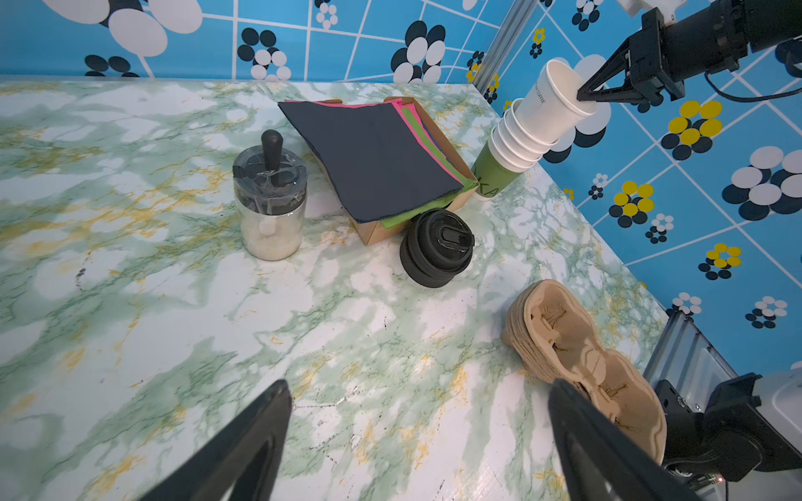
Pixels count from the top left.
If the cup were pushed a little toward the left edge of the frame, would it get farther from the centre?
no
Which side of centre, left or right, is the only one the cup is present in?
right
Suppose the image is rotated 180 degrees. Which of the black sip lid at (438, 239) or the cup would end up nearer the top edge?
the black sip lid
